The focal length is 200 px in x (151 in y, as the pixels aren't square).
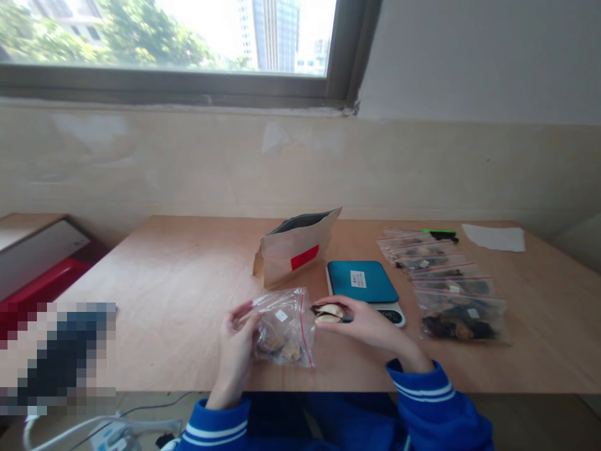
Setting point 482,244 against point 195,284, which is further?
point 482,244

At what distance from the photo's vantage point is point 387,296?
39.4 centimetres

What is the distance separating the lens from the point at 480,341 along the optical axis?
0.34 meters

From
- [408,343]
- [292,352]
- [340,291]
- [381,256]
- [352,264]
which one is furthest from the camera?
[381,256]

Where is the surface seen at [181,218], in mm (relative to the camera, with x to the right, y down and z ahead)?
(-386, -28, 649)

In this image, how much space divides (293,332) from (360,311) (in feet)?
0.41

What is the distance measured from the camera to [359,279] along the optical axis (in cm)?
42.9

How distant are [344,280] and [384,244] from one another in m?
0.18

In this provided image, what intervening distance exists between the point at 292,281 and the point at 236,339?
188mm

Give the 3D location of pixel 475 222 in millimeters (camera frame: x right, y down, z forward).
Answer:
(571, -11, 657)

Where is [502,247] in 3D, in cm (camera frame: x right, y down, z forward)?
(57.8, 8.6, 57.6)

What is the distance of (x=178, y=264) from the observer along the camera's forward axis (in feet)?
1.58

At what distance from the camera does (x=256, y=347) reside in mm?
317

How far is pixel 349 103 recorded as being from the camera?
42.3 cm

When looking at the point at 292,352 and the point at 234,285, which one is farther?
the point at 234,285

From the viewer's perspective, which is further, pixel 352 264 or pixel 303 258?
pixel 352 264

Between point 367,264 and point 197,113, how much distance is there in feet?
1.92

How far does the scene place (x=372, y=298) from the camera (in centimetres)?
39.0

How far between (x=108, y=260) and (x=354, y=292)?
0.58 metres

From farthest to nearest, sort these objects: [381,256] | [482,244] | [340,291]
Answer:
1. [482,244]
2. [381,256]
3. [340,291]

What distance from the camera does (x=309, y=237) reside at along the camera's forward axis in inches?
12.80

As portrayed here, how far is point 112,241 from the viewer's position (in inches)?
28.90

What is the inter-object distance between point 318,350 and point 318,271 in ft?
0.64
